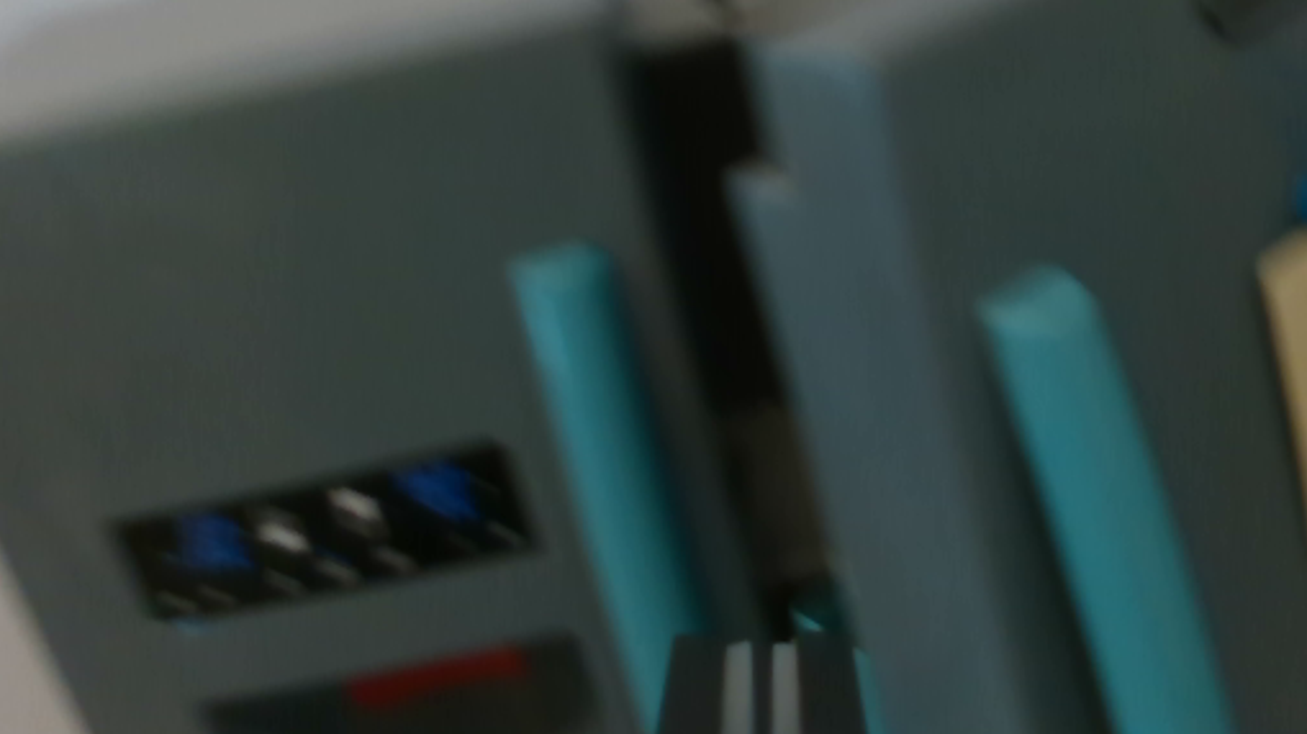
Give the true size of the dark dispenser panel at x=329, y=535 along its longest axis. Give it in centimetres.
7.9 cm
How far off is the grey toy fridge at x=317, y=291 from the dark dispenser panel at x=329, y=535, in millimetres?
53 mm
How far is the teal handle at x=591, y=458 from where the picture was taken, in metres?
0.301 m
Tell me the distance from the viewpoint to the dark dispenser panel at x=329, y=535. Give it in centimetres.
31.7 cm
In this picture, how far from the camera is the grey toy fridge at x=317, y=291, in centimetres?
30.0 cm
